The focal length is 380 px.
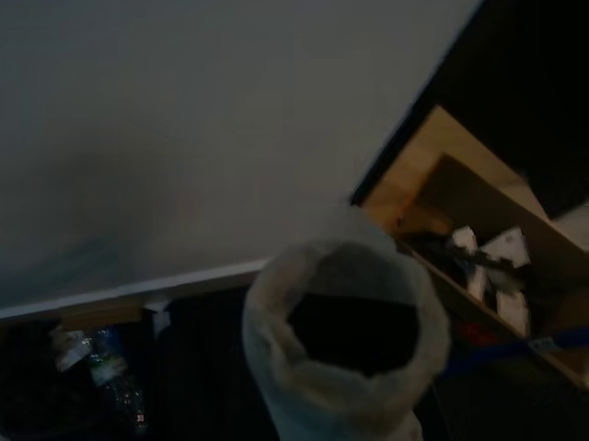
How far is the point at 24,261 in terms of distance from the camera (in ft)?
1.46

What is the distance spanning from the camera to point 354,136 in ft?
1.36

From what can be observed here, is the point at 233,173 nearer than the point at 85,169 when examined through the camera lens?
No

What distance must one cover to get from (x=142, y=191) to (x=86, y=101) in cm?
13.7

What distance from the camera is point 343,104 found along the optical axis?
0.36m

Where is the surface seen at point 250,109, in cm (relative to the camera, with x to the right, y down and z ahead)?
(-4.1, -9.5, 32.5)

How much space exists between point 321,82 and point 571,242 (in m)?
0.75

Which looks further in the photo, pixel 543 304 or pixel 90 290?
pixel 543 304

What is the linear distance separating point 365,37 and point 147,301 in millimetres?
607

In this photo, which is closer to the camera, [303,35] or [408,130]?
[303,35]

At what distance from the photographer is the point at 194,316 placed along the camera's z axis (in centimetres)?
72.3

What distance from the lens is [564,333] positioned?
358mm

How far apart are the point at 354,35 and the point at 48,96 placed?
22.0cm

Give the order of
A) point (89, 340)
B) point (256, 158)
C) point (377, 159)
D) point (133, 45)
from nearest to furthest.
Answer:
point (133, 45) < point (256, 158) < point (377, 159) < point (89, 340)

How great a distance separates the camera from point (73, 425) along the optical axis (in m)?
0.57

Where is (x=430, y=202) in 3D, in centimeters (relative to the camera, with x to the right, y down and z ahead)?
(33.9, -4.3, 96.2)

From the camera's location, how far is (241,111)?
32.3cm

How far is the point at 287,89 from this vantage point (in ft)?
1.03

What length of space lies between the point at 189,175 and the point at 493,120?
985 millimetres

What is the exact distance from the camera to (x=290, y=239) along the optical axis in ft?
2.15

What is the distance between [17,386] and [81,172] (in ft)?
1.47

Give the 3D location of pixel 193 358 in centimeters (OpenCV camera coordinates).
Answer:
(-18.7, 25.2, 67.4)

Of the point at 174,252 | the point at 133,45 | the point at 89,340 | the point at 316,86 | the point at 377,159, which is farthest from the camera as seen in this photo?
the point at 89,340
